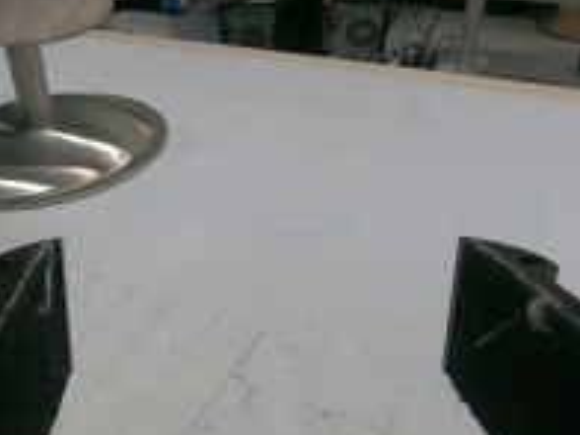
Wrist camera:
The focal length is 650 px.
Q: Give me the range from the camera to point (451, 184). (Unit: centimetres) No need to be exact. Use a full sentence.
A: The distance from the camera to point (451, 184) comes out to 33 centimetres.
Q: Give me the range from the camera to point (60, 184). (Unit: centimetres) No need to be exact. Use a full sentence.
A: The distance from the camera to point (60, 184) comes out to 32 centimetres.
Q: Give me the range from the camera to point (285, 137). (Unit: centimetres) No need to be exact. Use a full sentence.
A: The distance from the camera to point (285, 137) comes out to 37 centimetres.
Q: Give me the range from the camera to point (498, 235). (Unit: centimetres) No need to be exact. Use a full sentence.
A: The distance from the camera to point (498, 235) comes out to 29 centimetres.
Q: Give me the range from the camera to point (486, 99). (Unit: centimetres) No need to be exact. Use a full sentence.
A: The distance from the camera to point (486, 99) comes out to 41 centimetres.
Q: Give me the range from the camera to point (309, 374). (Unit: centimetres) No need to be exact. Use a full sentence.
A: The distance from the camera to point (309, 374) comes out to 22 centimetres.
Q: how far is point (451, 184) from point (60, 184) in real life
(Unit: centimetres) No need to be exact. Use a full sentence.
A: Between point (60, 184) and point (451, 184), the distance is 19 centimetres.
